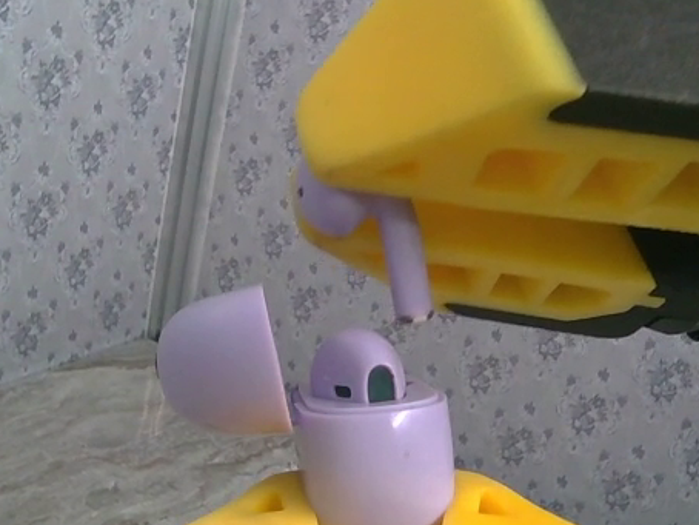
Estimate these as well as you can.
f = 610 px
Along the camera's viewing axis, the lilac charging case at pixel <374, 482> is 2.8 inches out.
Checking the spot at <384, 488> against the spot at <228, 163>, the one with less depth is the spot at <384, 488>.
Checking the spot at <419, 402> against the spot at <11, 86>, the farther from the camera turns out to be the spot at <11, 86>.
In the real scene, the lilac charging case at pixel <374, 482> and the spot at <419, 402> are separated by 0.4 inches, point to point.
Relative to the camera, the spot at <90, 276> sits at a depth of 27.4 inches.
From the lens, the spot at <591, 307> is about 4.5 inches away.
